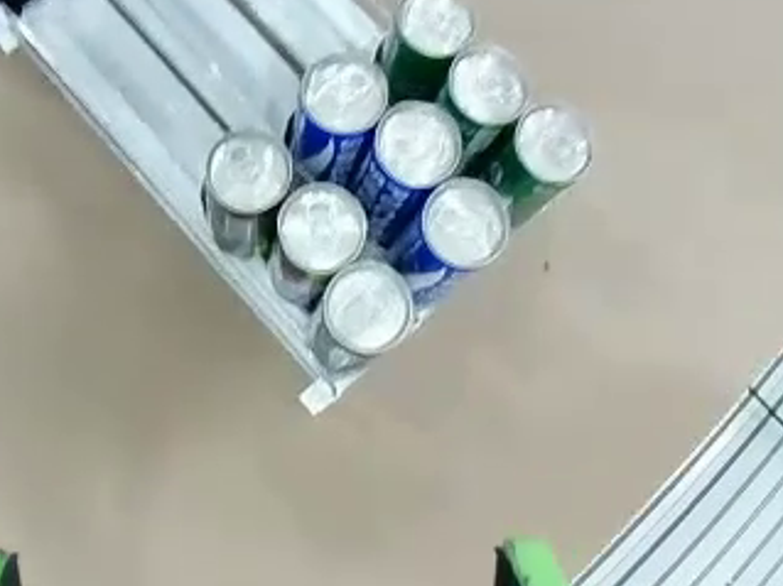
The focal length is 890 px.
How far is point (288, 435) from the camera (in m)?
0.609
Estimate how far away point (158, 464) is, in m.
0.601
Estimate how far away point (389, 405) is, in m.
0.616
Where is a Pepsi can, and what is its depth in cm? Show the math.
Position in the image: (342, 84)
Edges: (298, 109), (375, 127)
Apparent size = √((375 − 298)² + (127 − 109)²) = 79 px
Real size ≈ 4.6 cm
Depth = focal length × real size / apparent size = 890 × 4.6 / 79 = 51.8 cm
